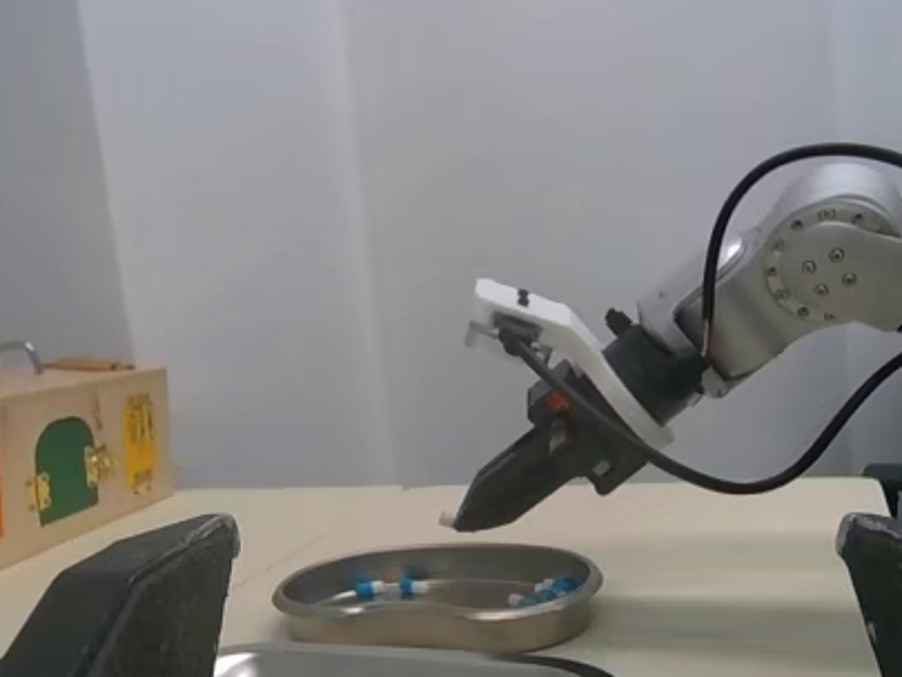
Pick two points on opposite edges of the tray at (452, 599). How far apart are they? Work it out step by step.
Actual span ~ 16.5 cm
Edge pixels: (275, 599), (591, 599)
Apparent span = 591 - 275 = 316 px
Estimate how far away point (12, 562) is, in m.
0.661
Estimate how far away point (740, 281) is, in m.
0.376
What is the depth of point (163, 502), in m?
0.837
